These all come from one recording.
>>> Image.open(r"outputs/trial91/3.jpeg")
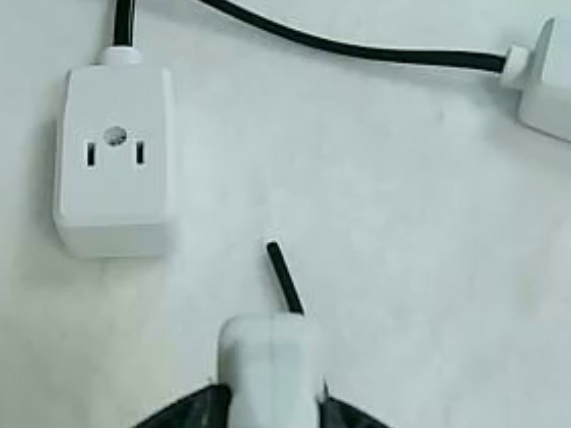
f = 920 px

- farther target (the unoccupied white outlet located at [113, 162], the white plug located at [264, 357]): the unoccupied white outlet
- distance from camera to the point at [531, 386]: 0.225 meters
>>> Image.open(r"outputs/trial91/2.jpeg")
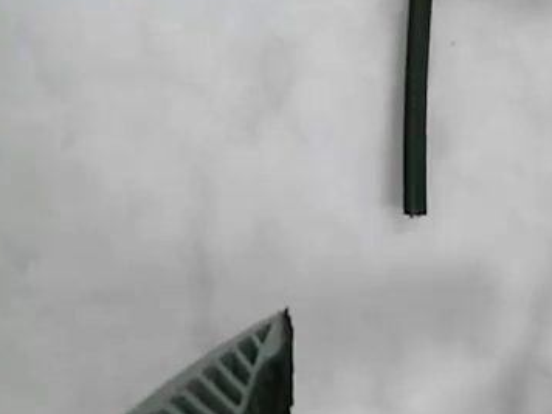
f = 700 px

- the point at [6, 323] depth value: 0.146 meters
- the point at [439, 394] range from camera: 0.133 meters
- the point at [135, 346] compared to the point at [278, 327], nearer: the point at [278, 327]
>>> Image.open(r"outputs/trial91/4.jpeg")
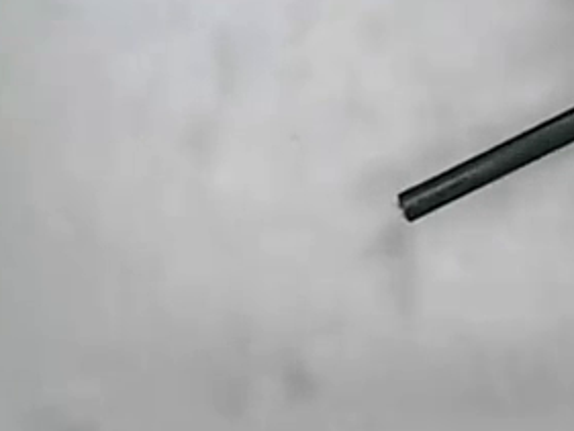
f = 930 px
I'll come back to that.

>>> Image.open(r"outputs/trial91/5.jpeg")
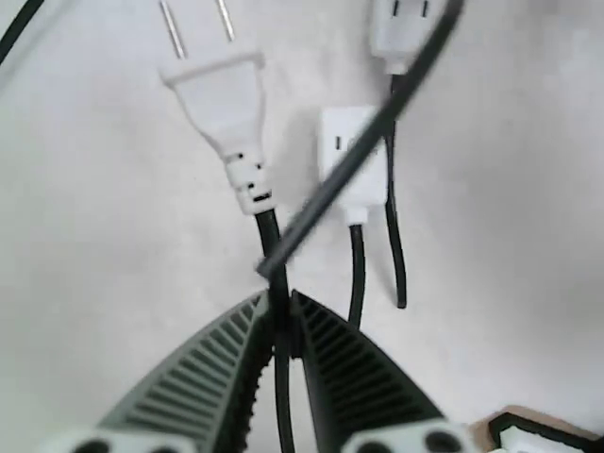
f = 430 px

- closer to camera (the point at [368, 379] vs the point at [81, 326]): the point at [368, 379]
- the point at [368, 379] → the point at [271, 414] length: 0.190 meters
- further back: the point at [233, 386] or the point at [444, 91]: the point at [444, 91]
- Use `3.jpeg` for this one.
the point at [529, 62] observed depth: 0.255 meters
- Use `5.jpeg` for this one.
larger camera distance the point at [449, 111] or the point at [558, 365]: the point at [558, 365]
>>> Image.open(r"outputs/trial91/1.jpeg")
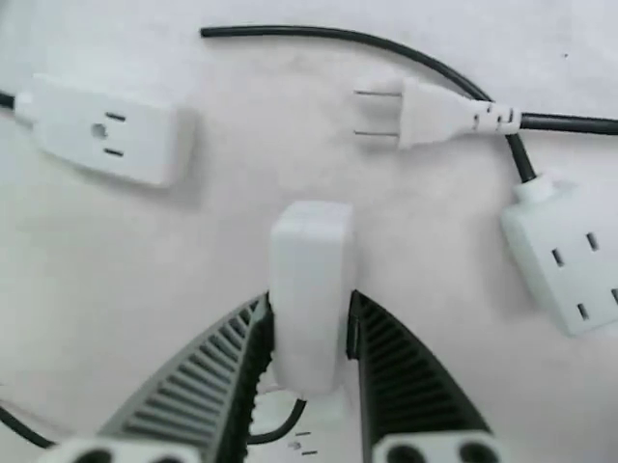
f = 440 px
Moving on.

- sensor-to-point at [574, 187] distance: 0.141 meters
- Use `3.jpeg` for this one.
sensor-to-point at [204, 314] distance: 0.233 meters
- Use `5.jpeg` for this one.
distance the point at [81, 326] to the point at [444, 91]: 0.229 meters
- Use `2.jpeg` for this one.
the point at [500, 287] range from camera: 0.128 meters
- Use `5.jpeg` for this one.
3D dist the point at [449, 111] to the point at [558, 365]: 0.163 meters
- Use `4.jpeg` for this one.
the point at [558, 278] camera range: 0.143 meters
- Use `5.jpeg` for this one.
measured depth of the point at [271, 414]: 0.266 meters
